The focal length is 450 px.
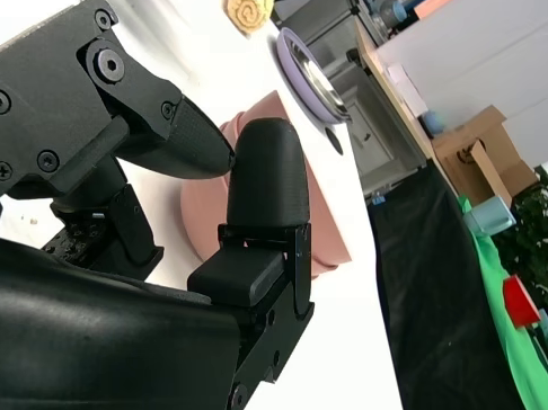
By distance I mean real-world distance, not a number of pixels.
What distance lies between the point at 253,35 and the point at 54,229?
1.840 feet

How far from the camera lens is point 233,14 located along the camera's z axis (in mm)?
613

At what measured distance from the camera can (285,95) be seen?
0.669m

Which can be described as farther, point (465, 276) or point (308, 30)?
point (308, 30)

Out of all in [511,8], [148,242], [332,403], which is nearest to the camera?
[148,242]

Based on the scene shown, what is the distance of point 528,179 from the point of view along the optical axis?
207.2cm

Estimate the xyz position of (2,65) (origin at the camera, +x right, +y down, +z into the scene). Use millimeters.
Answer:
(-44, -23, 70)

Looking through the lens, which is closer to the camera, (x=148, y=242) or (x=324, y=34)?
(x=148, y=242)

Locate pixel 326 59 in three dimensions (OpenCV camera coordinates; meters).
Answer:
(0.243, -0.685, 2.123)

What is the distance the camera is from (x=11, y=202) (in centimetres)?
19.8

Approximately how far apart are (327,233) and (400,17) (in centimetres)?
237.7

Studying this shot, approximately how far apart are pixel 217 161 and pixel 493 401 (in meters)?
0.770

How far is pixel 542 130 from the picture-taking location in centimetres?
229.0

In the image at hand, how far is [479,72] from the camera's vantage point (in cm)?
217.6

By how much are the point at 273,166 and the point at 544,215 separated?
13.532 ft

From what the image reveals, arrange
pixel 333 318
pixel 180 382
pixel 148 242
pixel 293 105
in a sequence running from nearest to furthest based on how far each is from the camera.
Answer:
pixel 180 382, pixel 148 242, pixel 333 318, pixel 293 105

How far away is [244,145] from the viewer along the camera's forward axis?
0.429 feet

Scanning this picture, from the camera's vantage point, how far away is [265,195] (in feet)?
0.402

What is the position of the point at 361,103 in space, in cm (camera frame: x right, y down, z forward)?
(37.7, -44.3, 197.2)

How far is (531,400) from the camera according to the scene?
0.690 meters

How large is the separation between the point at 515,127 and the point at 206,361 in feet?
8.379

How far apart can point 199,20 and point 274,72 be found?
0.174 m

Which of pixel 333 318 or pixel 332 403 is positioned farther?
pixel 333 318
